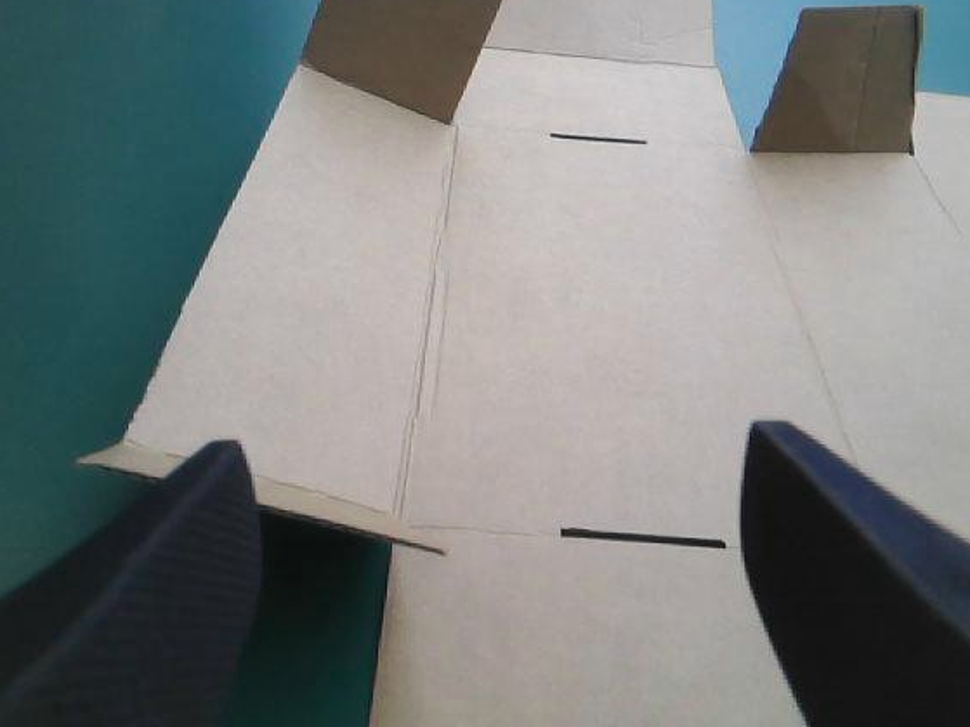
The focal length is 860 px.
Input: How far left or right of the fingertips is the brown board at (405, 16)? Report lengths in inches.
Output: Left 1.9in.
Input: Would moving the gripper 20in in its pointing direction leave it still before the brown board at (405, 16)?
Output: No.
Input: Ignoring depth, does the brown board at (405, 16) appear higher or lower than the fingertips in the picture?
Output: Higher.
